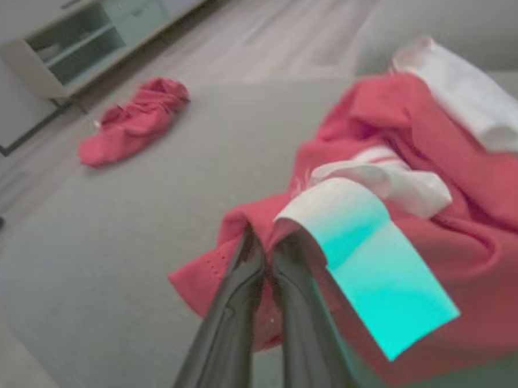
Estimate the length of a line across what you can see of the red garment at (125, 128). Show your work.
Real size ≈ 21.1 cm
Edge pixels: (81, 161), (184, 85)
Size in the image = √((184 − 81)² + (161 − 85)²) = 128 px
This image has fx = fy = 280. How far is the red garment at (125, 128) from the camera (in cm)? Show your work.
Depth = focal length × real size / size in the image = 280 × 21.1 / 128 = 46.2 cm
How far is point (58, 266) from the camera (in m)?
0.34
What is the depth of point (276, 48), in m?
1.56
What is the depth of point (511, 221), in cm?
14.2
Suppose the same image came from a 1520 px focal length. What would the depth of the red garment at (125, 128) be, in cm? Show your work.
Depth = focal length × real size / size in the image = 1520 × 21.1 / 128 = 250.6 cm
